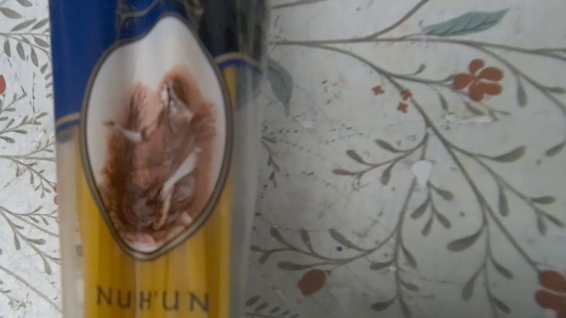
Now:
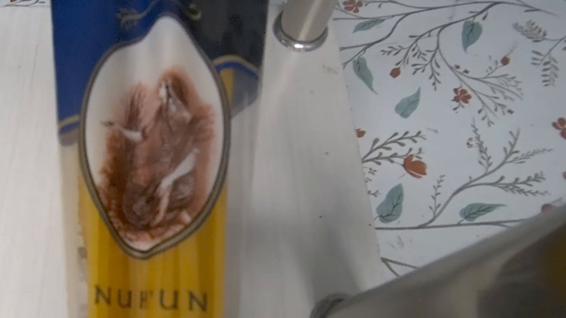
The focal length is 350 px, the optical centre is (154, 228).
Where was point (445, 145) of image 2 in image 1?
out of view
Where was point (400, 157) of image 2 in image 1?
out of view
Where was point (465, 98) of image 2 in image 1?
out of view
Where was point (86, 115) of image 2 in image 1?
moved
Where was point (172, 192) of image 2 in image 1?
moved
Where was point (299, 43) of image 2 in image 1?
out of view
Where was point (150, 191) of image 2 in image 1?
moved
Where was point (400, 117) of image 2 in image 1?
out of view
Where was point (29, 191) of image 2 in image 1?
out of view
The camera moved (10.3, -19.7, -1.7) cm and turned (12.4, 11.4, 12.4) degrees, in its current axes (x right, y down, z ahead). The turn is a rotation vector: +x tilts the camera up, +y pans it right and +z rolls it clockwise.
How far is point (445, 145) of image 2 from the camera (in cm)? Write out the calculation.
Match in image 1: out of view, so can't triangulate
Estimated depth: about 24.9 cm
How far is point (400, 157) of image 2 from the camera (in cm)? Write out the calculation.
Match in image 1: out of view, so can't triangulate
Estimated depth: about 24.6 cm
